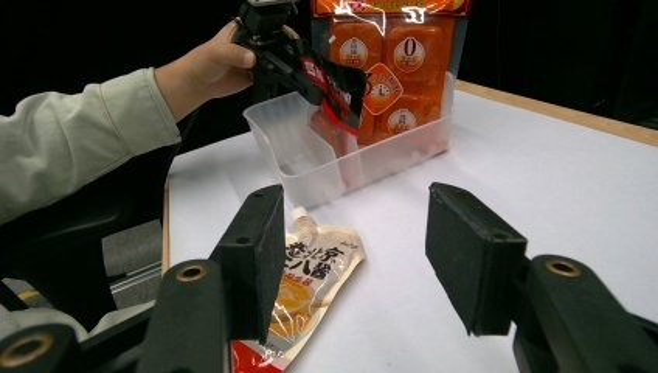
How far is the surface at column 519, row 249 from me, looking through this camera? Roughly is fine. 3 inches
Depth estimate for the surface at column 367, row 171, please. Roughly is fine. 15 inches
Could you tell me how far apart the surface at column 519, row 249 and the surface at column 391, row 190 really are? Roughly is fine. 12 inches
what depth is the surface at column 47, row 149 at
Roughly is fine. 15 inches
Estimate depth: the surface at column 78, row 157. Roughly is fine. 16 inches
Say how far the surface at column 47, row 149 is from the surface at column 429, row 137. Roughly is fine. 18 inches
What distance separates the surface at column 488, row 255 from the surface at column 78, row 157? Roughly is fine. 19 inches
